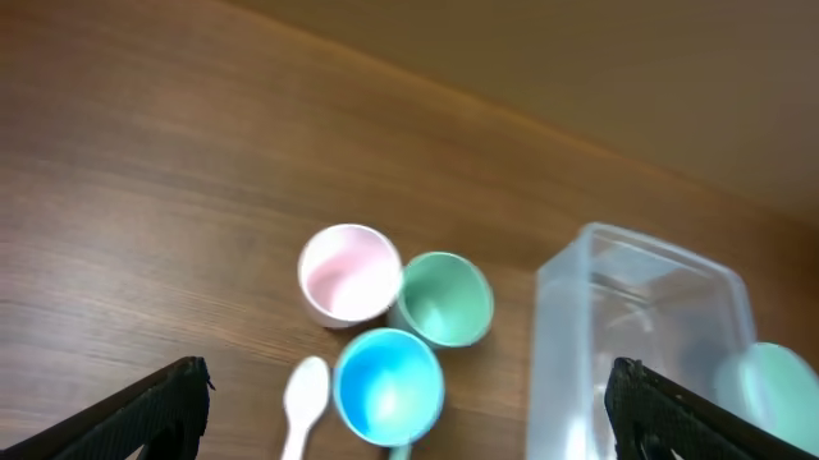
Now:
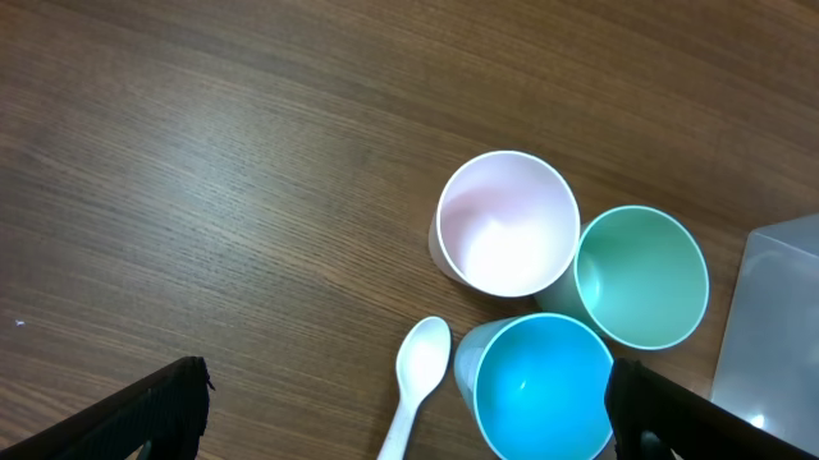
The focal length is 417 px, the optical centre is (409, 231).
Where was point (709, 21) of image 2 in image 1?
[488, 135]
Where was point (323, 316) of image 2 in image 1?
[221, 370]
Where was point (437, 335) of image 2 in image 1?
[316, 371]
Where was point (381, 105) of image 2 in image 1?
[262, 204]
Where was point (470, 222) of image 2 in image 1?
[337, 281]
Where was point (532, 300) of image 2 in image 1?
hidden
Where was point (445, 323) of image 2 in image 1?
[322, 362]
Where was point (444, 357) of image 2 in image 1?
[324, 387]
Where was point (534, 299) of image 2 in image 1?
hidden
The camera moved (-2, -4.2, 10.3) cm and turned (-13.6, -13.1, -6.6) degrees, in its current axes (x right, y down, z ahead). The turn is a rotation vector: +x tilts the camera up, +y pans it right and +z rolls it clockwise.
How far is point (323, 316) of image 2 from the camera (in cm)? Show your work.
In image 1: (221, 370)
Lens distortion: small
Without the rotation = (221, 370) rotated by (13.6, 13.1, 6.6) degrees = (325, 246)
Shift in y = 246 − 316 = -70 px
Pixels from centre = 246 − 231 = 15 px
Depth = (focal length × move down − pixels from centre × move ahead) / shift = (417 × (-4.2) − 15 × 10.3) / (-70) = (-1751.4 − 154.5) / (-70) = -1905.9 / (-70) = 27.2 cm
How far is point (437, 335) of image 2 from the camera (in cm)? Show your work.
In image 1: (316, 371)
Lens distortion: small
Without the rotation = (316, 371) rotated by (13.6, 13.1, 6.6) degrees = (406, 259)
Shift in y = 259 − 335 = -76 px
Pixels from centre = 259 − 231 = 28 px
Depth = (focal length × move down − pixels from centre × move ahead) / shift = (417 × (-4.2) − 28 × 10.3) / (-76) = (-1751.4 − 288.4) / (-76) = -2039.8 / (-76) = 26.8 cm
